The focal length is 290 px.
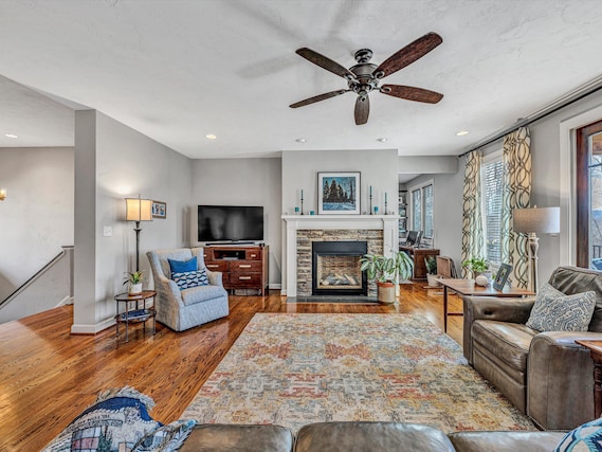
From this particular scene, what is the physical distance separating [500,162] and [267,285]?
14.6 feet

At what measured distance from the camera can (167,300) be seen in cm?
354

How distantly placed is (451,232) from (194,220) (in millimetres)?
5215

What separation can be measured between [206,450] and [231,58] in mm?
2477

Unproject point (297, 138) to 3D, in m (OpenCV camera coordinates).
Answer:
(-0.04, -1.34, 4.47)

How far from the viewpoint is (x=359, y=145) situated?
4868 mm

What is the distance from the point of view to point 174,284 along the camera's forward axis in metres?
3.50

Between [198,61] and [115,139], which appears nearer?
[198,61]

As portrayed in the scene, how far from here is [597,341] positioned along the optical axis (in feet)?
5.07

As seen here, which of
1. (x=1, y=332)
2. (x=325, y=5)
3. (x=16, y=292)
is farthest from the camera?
(x=16, y=292)

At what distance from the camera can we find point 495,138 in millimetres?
4373

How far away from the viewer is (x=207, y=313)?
146 inches

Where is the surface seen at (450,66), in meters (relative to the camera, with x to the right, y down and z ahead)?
(1.25, -1.33, 2.41)

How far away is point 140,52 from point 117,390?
2.33m

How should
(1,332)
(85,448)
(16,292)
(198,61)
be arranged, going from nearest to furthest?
(85,448), (198,61), (1,332), (16,292)

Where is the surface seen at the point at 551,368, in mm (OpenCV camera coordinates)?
(1434, 816, 1636)

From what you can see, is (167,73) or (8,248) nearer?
(167,73)

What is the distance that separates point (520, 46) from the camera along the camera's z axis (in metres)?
2.12

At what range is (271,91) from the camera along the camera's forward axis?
289 cm

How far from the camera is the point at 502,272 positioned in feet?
9.93

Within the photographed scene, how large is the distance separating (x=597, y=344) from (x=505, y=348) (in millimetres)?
545

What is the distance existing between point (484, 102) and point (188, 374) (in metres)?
3.94

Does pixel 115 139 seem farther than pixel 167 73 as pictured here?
Yes
